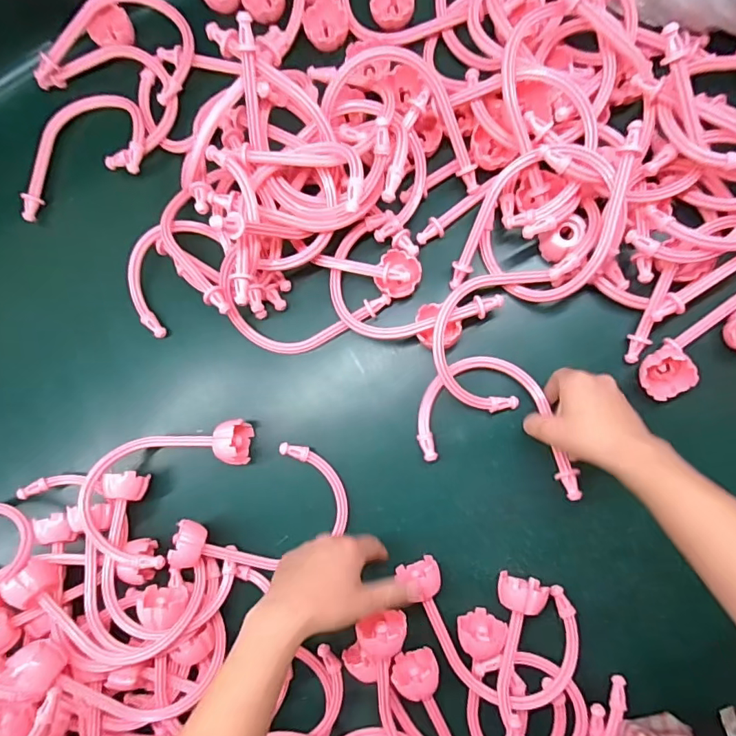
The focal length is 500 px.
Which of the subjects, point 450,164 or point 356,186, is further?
point 450,164

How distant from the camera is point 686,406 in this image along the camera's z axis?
1.676ft

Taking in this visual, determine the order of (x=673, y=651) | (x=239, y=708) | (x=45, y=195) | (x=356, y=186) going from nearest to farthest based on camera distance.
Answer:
(x=239, y=708) → (x=356, y=186) → (x=673, y=651) → (x=45, y=195)

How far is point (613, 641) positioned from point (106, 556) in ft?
1.807

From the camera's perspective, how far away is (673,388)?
507mm

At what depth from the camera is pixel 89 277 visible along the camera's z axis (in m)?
0.614

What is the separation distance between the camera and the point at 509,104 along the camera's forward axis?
490 mm

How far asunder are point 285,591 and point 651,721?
16.10 inches

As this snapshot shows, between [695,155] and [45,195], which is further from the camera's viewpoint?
[45,195]

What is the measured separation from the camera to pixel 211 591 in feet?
1.778

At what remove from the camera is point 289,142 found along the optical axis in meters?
0.538

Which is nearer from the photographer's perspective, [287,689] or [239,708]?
[239,708]

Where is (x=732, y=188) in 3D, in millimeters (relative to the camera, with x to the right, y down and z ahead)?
(383, -186, 536)

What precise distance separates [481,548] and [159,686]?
0.374 metres

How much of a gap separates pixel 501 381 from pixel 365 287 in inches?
7.29

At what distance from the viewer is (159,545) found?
57.4cm

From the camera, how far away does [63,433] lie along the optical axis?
2.010 feet

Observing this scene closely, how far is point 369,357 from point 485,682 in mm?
366

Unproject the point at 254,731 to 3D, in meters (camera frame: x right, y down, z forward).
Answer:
(-0.080, 0.256, 0.337)

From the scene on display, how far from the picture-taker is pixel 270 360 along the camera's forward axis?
1.933ft

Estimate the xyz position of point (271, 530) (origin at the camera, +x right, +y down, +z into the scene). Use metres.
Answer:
(-0.112, 0.190, 0.571)

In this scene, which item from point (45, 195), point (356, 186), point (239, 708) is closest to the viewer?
point (239, 708)
